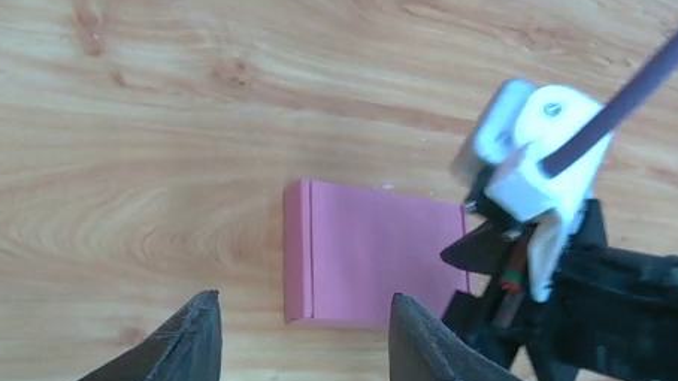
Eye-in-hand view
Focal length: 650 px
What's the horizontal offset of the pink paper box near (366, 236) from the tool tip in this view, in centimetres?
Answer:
It comes to 3.5 centimetres to the right.
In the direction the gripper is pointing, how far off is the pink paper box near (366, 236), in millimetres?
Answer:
The pink paper box near (366, 236): 161 millimetres.
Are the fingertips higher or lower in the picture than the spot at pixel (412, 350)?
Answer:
The fingertips are higher in the picture.
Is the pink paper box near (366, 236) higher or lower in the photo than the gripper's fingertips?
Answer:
In the photo, the pink paper box near (366, 236) appears higher than the gripper's fingertips.
